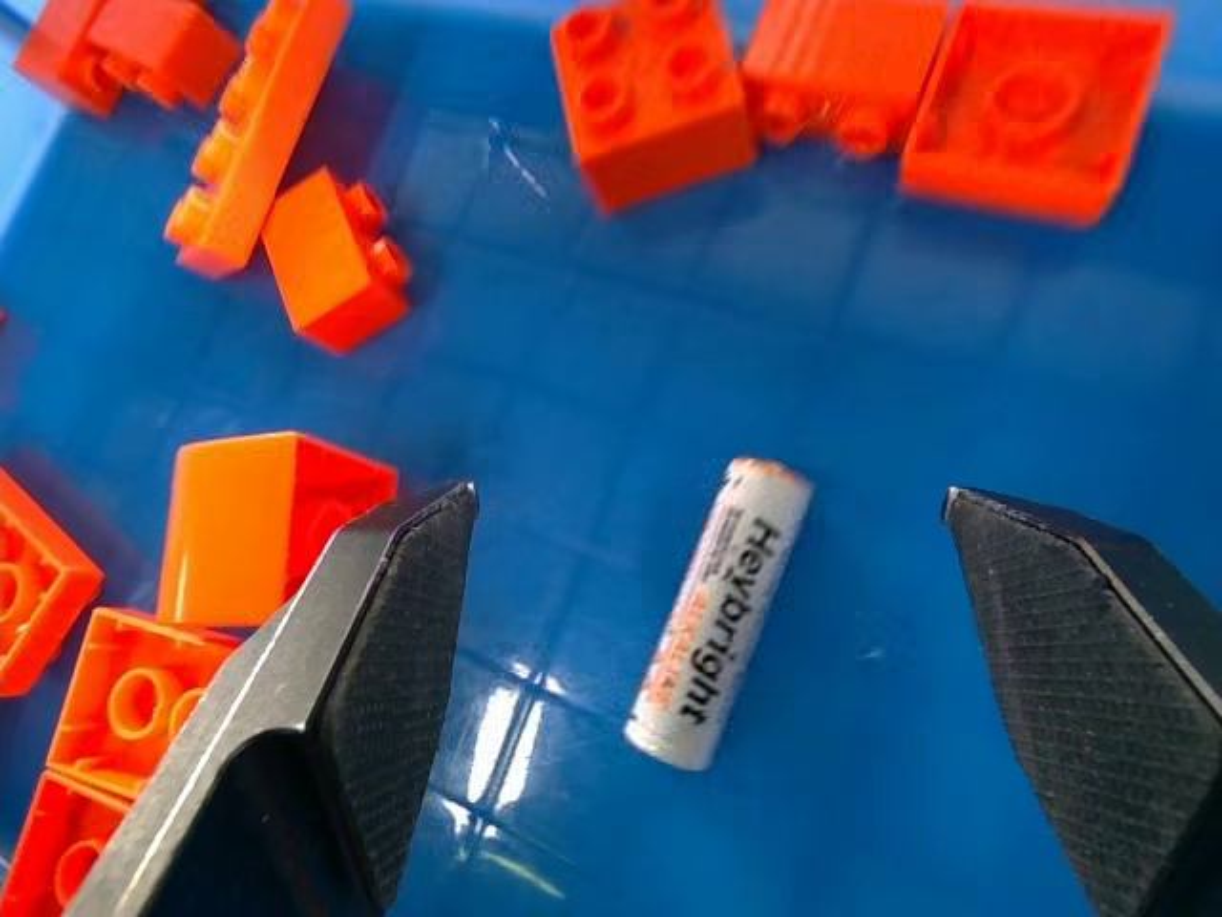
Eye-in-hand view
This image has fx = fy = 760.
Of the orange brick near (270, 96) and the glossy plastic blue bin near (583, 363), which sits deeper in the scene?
The orange brick
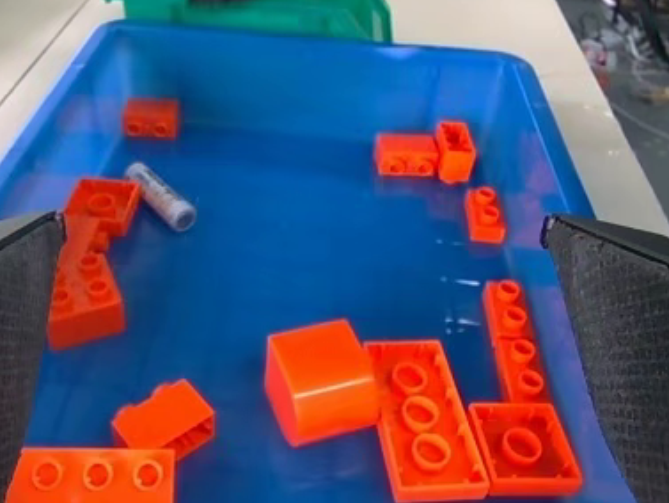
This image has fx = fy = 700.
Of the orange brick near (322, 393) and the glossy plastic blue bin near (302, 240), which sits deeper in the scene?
The glossy plastic blue bin
